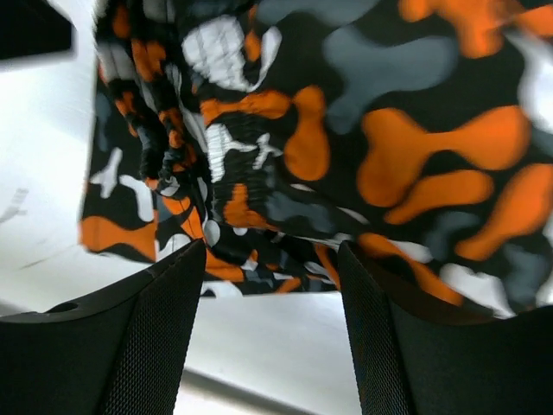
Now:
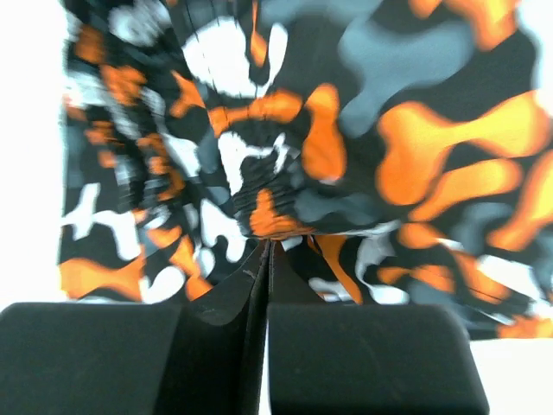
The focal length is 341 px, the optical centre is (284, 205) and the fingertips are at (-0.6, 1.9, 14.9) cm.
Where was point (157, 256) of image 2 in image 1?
[169, 222]
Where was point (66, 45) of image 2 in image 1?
[94, 19]
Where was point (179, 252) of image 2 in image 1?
[189, 221]
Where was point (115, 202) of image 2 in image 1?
[135, 169]
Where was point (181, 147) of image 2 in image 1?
[196, 123]
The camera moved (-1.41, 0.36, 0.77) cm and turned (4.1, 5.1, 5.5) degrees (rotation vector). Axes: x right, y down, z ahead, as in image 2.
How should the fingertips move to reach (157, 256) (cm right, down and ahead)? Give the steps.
Match in image 1: (169, 222)
Lens distortion: small
Without the rotation = (169, 222) rotated by (-4.1, -5.1, -5.5) degrees = (137, 261)
Shift in x = 137 - 157 = -20 px
Pixels from centre = 137 - 284 = -147 px
Depth = (focal length * move right - pixels from centre * move ahead) / shift = (341 * (-1.41) - (-147) * 0.77) / (-20) = (-480.81 - (-113.19)) / (-20) = -367.62 / (-20) = 18.4 cm
Right of the camera = (x - centre x) * depth / focal length = (157 - 284) * 18.4 / 341 = -6.9 cm
Down from the camera = (y - centre y) * depth / focal length = (256 - 205) * 18.4 / 341 = 2.8 cm
Offset = (right, down, depth) - fingertips = (-6.9, 2.8, 18.4) - (-0.6, 1.9, 14.9) = (-6.3, 0.9, 3.5) cm
Would closing now pinch that exact spot? no
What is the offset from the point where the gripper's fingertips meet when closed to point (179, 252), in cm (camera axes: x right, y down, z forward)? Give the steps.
Match in image 1: (189, 221)
Lens distortion: small
Without the rotation = (189, 221) rotated by (-4.1, -5.1, -5.5) degrees = (158, 257)
Shift in x = 158 - 179 = -21 px
Pixels from centre = 158 - 284 = -126 px
Depth = (focal length * move right - pixels from centre * move ahead) / shift = (341 * (-1.41) - (-126) * 0.77) / (-21) = (-480.81 - (-97.02)) / (-21) = -383.79 / (-21) = 18.3 cm
Right of the camera = (x - centre x) * depth / focal length = (179 - 284) * 18.3 / 341 = -5.6 cm
Down from the camera = (y - centre y) * depth / focal length = (252 - 205) * 18.3 / 341 = 2.5 cm
Offset = (right, down, depth) - fingertips = (-5.6, 2.5, 18.3) - (-0.6, 1.9, 14.9) = (-5.0, 0.6, 3.4) cm
Would closing now pinch that exact spot? no
